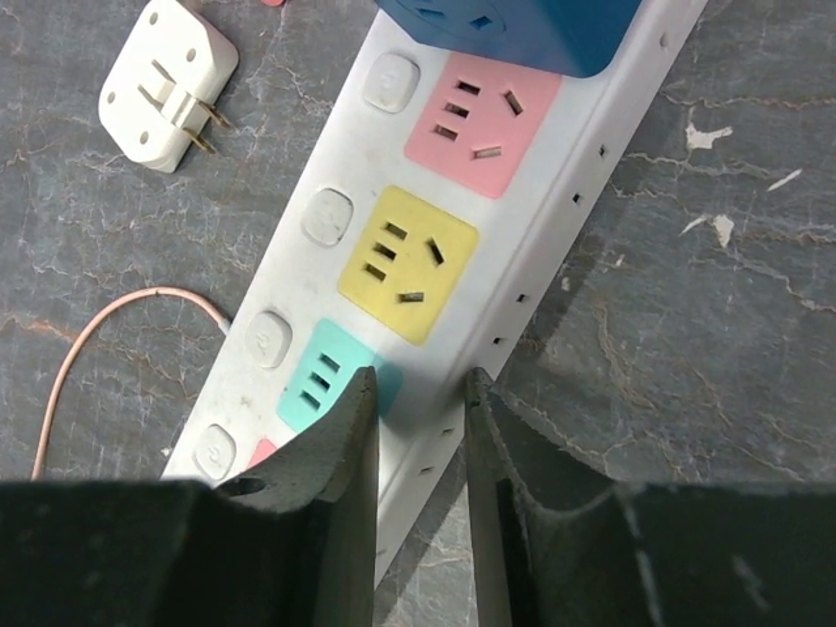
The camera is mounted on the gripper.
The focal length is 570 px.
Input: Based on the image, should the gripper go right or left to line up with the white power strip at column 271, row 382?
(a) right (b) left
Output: (b) left
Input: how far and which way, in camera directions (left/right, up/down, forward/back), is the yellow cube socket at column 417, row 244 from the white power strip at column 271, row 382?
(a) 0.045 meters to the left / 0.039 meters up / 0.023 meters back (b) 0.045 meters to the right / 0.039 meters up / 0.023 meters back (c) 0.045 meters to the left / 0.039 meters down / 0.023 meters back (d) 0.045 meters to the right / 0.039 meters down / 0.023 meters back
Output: (b) 0.045 meters to the right / 0.039 meters up / 0.023 meters back
